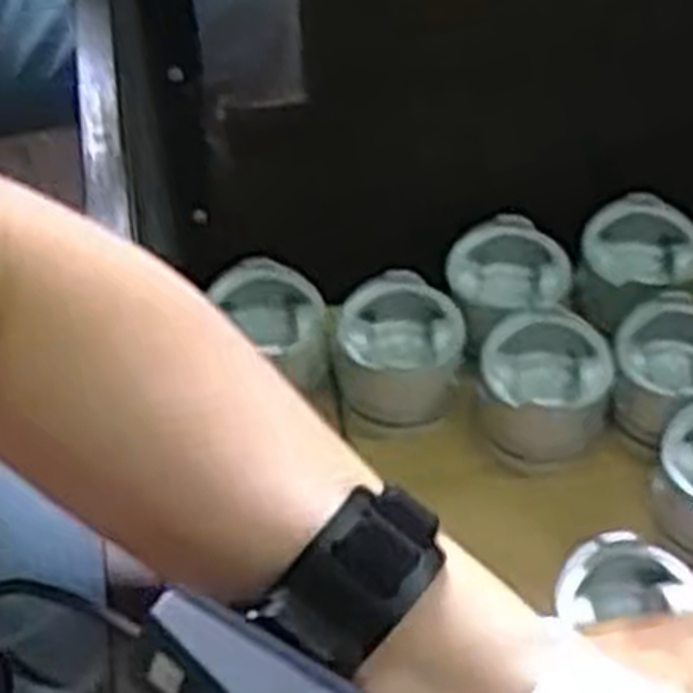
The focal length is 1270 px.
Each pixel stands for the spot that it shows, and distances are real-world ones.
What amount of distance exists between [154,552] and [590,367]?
0.67 metres

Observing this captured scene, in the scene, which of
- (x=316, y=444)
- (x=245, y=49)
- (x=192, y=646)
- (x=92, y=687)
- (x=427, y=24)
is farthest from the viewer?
(x=245, y=49)

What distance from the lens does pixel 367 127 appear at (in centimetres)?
102.4

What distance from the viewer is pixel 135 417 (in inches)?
14.75

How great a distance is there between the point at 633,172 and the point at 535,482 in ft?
1.07

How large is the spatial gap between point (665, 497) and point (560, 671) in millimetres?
654

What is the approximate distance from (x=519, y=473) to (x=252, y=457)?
671mm

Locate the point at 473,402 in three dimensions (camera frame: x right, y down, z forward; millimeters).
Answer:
(105, 46, 1052)

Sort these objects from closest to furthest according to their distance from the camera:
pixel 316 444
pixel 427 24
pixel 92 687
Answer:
1. pixel 316 444
2. pixel 92 687
3. pixel 427 24

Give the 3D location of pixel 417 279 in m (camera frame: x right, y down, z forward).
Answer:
(0.060, -0.055, 1.074)

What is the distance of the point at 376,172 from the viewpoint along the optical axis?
1.06 metres

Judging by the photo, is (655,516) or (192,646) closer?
(192,646)

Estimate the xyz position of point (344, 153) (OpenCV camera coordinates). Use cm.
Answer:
(-0.1, -15.5, 104.2)

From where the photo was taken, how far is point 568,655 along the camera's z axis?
371 millimetres

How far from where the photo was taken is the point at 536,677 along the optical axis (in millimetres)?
365

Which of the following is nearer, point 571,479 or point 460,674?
point 460,674

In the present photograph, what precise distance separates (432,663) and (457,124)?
0.72 metres

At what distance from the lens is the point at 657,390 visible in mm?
1017

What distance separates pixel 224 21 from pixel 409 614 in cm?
76.5

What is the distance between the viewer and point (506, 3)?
3.138 feet

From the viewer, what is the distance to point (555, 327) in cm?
104.2

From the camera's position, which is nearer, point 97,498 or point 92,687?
point 97,498

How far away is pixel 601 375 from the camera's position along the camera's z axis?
3.302ft
